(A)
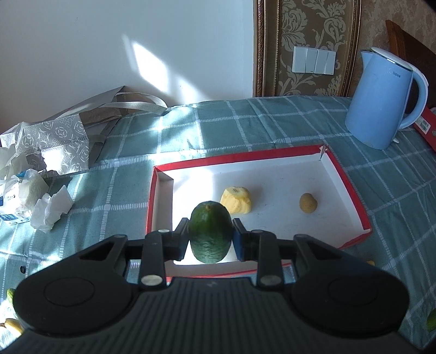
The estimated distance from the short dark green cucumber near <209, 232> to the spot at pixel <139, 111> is 497 mm.
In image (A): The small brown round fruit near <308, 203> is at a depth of 272 mm.
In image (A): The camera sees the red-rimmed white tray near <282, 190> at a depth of 315 mm.
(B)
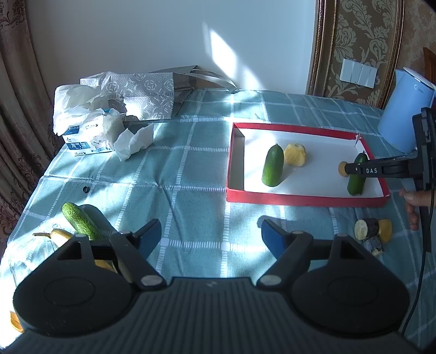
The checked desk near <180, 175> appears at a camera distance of 371 mm.
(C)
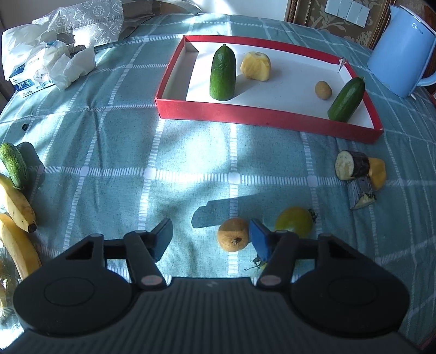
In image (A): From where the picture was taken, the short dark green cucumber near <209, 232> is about 119 mm away.
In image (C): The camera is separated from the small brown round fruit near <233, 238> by 160 mm.
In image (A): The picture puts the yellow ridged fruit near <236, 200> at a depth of 269 mm.
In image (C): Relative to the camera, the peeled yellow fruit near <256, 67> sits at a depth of 258 mm.
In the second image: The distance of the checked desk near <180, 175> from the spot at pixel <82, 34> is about 813 mm.
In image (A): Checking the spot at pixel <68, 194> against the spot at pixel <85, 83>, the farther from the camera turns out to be the spot at pixel <85, 83>.
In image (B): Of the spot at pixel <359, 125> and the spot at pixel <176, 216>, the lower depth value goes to the spot at pixel <176, 216>.
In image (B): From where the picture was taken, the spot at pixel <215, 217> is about 307 mm away.
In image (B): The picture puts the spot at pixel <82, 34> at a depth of 588 mm.
